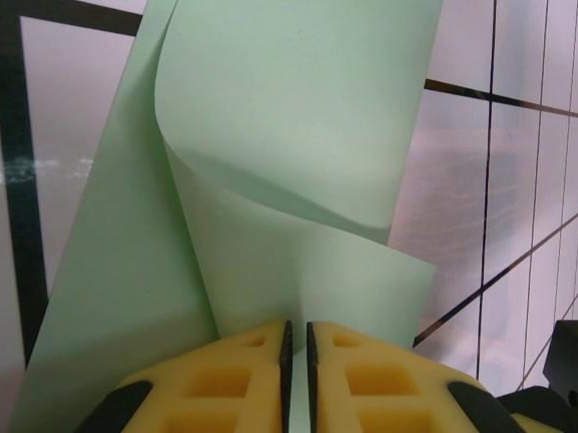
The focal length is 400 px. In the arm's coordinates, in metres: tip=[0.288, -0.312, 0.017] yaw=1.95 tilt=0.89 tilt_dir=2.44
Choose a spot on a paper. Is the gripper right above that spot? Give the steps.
Paper: at (282, 69)
Spot straight below the gripper: (292, 336)
Error right in the image ≈ 0.002 m
Error up in the image ≈ 0.064 m
Image right, in the arm's axes = (cos(yaw), sin(yaw)) = (cos(1.95), sin(1.95)) = (-0.370, 0.929)
Image up, in the arm's axes = (-sin(yaw), cos(yaw)) = (-0.929, -0.370)
Move = error right × image right + error up × image up = 0.002 × (-0.370, 0.929) + 0.064 × (-0.929, -0.370) = (-0.060, -0.022) m
Goal = tip + move = (0.288, -0.312) + (-0.060, -0.022) = (0.228, -0.334) m
Length of the move = √((-0.060)² + (-0.022)²) = 0.064 m
Lined up (within 0.02 m)? 0.064 ≥ 0.02, so no
